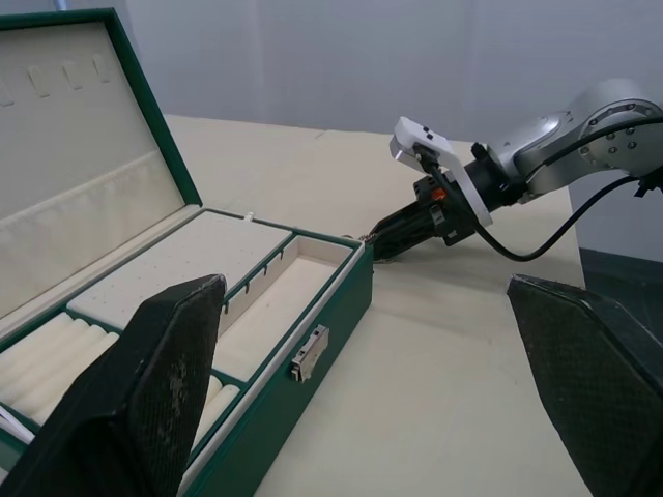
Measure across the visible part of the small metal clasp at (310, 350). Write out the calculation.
Physical size ≈ 3.3 cm
Endpoints: (295, 379), (324, 327)
Size in the image = √((324 − 295)² + (379 − 327)²) = 60 px
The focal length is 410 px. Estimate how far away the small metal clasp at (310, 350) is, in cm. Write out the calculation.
Depth = focal length × physical size ÷ size in the image = 410 × 3.3 ÷ 60 = 22.6 cm
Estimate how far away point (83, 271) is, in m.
0.285
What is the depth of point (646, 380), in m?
0.061
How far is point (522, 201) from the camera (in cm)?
33.6
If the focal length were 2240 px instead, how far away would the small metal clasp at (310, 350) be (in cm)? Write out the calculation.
Depth = focal length × physical size ÷ size in the image = 2240 × 3.3 ÷ 60 = 123.2 cm
